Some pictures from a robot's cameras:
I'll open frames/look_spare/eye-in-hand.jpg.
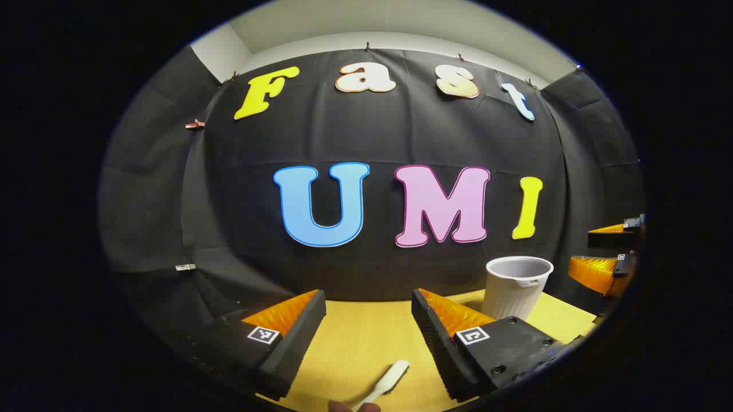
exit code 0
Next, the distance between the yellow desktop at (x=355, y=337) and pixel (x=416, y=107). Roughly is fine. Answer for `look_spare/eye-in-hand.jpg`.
823 mm
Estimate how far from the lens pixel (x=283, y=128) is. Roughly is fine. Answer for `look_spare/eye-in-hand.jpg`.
480 mm
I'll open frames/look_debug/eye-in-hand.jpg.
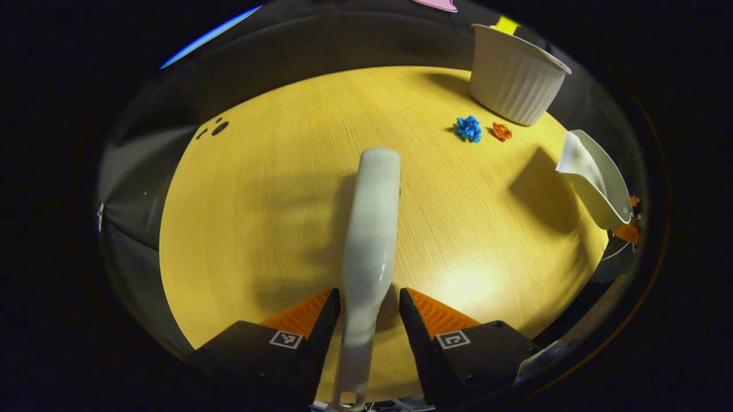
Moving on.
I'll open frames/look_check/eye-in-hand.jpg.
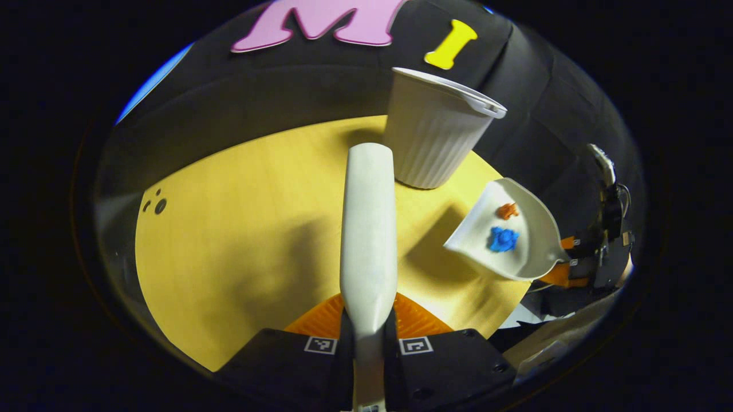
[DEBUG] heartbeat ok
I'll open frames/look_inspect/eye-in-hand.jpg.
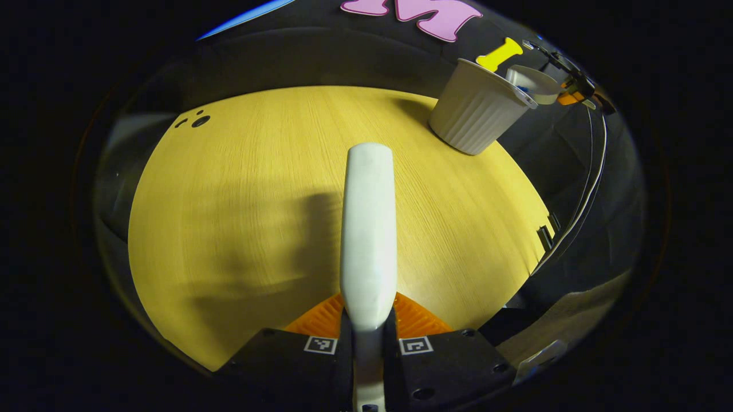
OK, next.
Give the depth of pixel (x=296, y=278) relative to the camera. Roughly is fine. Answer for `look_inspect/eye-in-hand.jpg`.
174 mm
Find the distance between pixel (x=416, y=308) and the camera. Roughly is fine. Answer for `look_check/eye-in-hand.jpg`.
102 mm
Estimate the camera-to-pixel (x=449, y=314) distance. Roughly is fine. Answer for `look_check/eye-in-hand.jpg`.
220 mm
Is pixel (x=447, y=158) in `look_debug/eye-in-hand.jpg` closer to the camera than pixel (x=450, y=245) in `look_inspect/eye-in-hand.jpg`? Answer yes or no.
yes
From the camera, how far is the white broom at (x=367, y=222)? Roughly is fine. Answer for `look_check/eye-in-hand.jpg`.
112 mm
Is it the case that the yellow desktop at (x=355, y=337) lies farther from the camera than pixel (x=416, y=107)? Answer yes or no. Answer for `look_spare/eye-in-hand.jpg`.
no
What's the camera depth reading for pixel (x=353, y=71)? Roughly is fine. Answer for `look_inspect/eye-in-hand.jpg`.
353 mm
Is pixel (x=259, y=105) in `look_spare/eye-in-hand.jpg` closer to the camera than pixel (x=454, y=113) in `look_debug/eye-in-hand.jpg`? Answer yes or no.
no
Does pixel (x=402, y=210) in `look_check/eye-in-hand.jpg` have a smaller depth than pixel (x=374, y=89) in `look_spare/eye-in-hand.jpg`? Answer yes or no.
yes
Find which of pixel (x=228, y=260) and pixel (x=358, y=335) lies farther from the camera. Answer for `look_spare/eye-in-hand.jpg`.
pixel (x=228, y=260)
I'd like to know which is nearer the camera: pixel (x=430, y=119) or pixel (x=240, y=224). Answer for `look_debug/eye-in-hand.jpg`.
pixel (x=240, y=224)
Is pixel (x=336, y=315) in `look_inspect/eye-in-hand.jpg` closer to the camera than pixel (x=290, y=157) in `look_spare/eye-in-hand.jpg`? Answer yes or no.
yes
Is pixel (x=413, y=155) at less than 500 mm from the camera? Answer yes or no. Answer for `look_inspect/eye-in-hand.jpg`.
yes
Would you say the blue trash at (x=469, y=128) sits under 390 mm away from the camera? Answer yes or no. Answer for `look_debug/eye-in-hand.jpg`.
yes
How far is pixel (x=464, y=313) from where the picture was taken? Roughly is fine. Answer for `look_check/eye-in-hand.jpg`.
222 mm
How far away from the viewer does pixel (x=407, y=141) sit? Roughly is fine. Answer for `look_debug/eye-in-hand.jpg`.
207 mm
